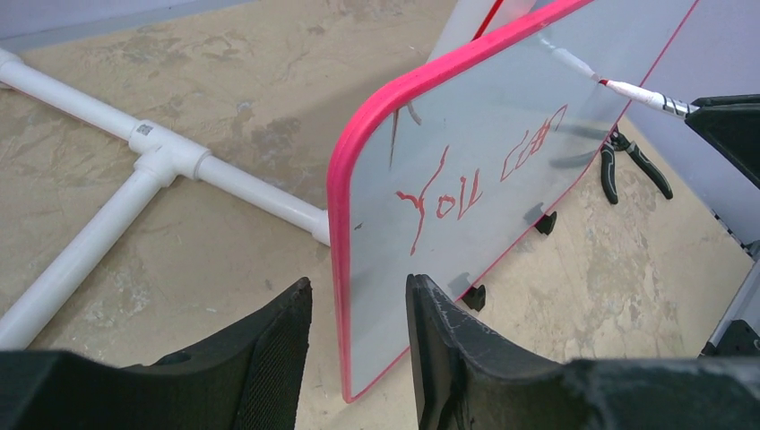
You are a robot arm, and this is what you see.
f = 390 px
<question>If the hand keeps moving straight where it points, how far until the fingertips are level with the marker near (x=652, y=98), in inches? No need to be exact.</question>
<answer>about 6 inches</answer>
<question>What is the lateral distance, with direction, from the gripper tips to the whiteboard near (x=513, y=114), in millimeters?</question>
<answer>right by 69 millimeters</answer>
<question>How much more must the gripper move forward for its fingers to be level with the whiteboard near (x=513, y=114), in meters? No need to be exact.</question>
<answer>about 0.08 meters</answer>
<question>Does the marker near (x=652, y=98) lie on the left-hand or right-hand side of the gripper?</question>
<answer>right</answer>
